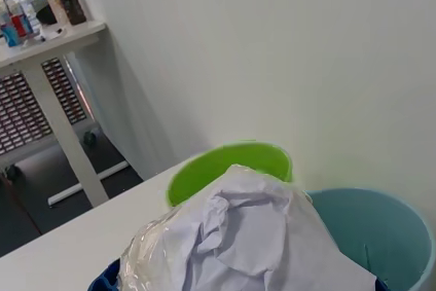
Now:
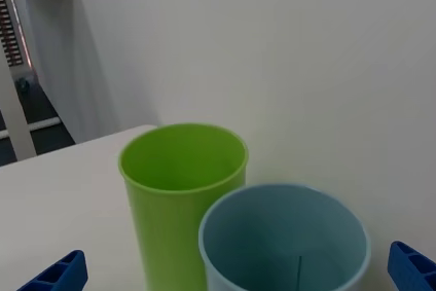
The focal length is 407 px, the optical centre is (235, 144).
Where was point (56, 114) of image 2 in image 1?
[123, 158]
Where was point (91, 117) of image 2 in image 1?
[152, 155]
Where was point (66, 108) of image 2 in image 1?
[130, 151]
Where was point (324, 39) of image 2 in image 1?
[345, 30]
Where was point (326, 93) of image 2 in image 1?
[360, 84]
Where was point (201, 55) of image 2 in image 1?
[233, 74]
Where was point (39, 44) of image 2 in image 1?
[96, 97]
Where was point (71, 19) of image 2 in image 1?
[116, 67]
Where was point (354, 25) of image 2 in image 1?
[371, 8]
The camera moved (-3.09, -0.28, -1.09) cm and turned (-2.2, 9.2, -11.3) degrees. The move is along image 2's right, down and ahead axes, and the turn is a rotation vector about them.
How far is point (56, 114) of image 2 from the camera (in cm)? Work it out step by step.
In image 1: (123, 158)
Lens distortion: small
Corrected for the turn = (123, 158) rotated by (2.2, -9.2, 11.3) degrees = (50, 113)
Shift in x = 50 - 56 = -6 px, too small to triangulate
Estimated depth ≈ 286.9 cm
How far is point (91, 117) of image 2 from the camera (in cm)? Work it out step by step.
In image 1: (152, 155)
Lens distortion: small
Corrected for the turn = (152, 155) rotated by (2.2, -9.2, 11.3) degrees = (82, 116)
Shift in x = 82 - 91 = -9 px, too small to triangulate
Estimated depth ≈ 179.7 cm
